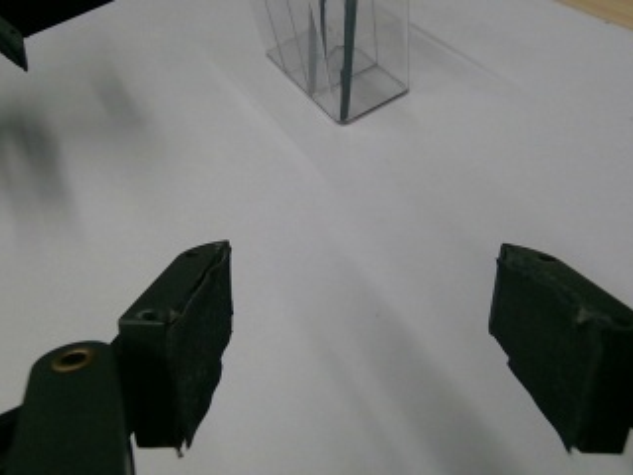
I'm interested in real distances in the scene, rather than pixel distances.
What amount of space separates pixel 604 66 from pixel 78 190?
0.368 m

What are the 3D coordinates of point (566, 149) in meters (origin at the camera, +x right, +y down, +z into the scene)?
(0.142, -0.050, 0.241)

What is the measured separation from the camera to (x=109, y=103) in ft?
1.209

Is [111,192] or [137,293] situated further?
[111,192]

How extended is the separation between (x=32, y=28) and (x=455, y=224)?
1.951 feet

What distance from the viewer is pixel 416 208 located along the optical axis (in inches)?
9.33

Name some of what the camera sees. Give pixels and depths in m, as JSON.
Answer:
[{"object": "holder", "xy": [341, 54], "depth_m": 0.252}]

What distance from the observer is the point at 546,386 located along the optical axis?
78 mm

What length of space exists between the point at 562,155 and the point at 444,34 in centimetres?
15.3

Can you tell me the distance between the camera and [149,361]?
2.63 inches

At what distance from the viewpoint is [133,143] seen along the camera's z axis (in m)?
0.328

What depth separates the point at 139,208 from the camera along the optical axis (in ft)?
0.931

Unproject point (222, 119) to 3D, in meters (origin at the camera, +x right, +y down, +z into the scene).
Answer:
(-0.070, -0.088, 0.323)

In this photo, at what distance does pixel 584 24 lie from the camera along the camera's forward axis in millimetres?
310

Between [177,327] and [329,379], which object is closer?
[177,327]

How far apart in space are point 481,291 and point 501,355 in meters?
0.031

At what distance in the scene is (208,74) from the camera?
1.196 feet

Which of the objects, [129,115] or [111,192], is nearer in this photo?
[111,192]
